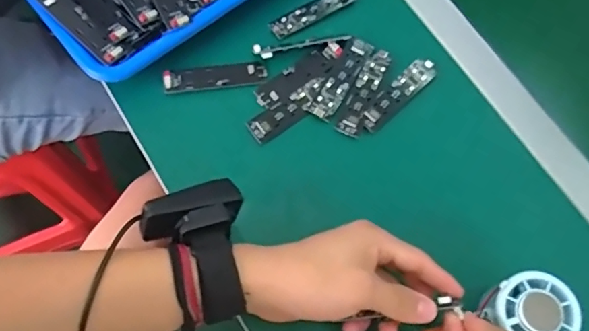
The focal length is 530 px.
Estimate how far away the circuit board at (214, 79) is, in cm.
48.6
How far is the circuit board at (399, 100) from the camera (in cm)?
49.3
